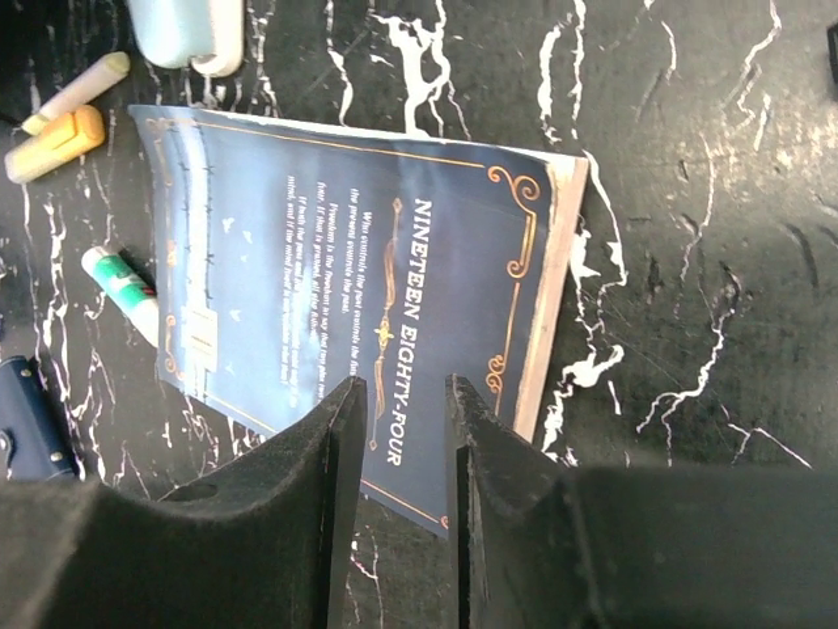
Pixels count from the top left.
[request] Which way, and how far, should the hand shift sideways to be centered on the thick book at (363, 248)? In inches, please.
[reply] left by 0.7 in
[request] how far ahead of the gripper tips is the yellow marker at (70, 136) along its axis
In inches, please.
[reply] 8.6 in
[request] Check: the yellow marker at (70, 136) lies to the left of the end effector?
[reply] yes
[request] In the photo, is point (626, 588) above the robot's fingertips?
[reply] no
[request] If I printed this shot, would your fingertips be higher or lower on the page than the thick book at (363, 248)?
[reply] lower
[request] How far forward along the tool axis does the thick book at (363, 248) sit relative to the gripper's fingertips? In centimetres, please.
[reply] 7.4 cm
